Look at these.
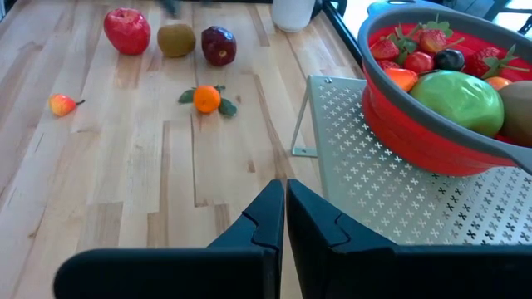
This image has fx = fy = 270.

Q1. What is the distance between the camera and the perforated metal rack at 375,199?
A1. approximately 22.5 centimetres

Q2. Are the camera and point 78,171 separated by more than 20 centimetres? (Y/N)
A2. Y

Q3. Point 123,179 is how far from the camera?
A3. approximately 35.8 centimetres

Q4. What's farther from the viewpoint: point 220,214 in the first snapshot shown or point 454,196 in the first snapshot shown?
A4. point 220,214 in the first snapshot shown

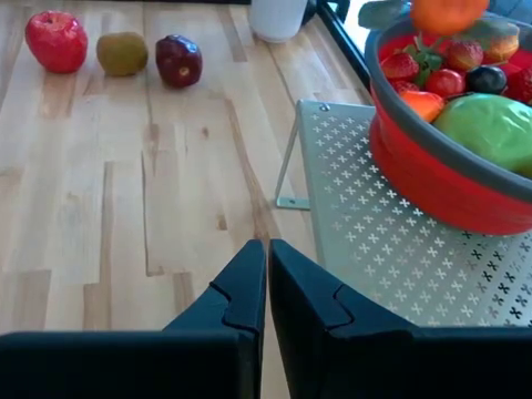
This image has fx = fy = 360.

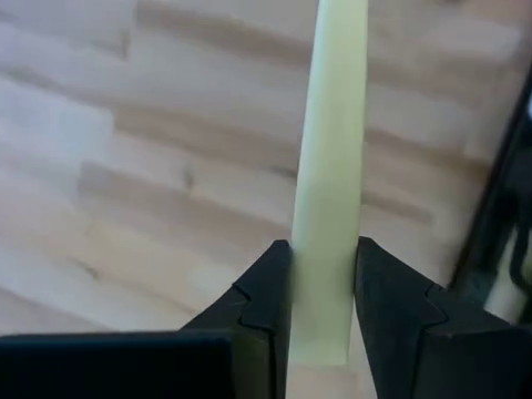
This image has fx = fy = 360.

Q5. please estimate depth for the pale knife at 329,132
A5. approximately 9.9 centimetres

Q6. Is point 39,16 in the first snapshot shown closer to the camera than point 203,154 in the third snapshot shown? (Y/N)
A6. N

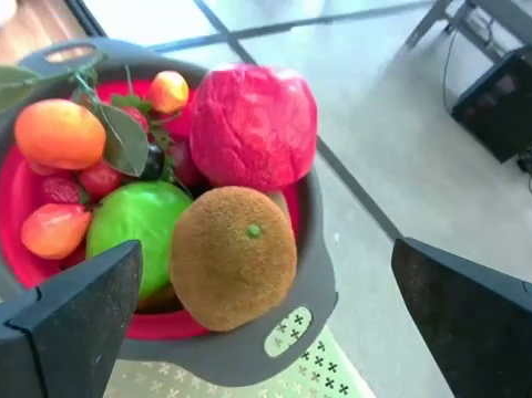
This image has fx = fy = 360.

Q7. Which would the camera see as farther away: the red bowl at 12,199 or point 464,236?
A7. point 464,236

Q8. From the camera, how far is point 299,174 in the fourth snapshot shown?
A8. approximately 20.9 centimetres

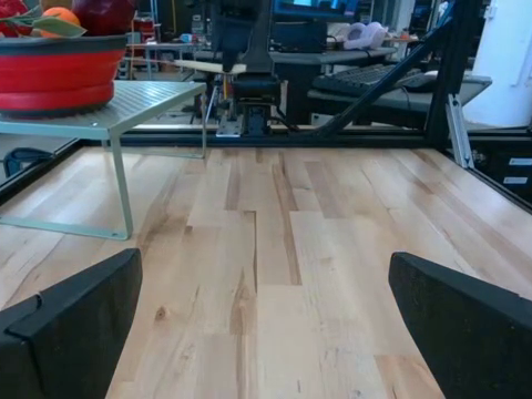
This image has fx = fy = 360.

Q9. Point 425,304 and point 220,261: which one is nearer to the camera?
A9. point 425,304

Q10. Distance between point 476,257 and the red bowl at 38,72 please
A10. approximately 55.8 centimetres

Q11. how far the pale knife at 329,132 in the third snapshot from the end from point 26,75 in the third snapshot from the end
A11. approximately 30.7 centimetres

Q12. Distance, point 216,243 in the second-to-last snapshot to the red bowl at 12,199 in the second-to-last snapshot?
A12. approximately 13.1 centimetres

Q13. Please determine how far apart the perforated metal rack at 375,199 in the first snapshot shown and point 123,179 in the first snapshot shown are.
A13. approximately 30.9 centimetres

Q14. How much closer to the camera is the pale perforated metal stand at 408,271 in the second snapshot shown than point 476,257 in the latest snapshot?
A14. 23.4 centimetres

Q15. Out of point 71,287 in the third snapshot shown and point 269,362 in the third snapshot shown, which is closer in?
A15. point 269,362 in the third snapshot shown

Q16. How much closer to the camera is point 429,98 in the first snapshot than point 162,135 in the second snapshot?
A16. 24.1 centimetres

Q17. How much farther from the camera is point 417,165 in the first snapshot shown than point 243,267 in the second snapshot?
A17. 15.7 centimetres

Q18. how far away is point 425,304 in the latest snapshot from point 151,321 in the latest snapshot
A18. approximately 30.8 centimetres

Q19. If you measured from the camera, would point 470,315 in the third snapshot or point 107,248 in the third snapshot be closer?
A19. point 470,315 in the third snapshot

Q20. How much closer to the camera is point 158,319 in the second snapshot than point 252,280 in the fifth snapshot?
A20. 8.8 centimetres

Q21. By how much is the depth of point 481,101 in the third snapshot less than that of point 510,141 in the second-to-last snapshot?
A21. 189.3 centimetres

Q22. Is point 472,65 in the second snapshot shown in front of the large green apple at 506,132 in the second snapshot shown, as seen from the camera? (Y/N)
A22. N

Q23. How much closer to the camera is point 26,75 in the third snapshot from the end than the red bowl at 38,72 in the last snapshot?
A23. 6.2 centimetres

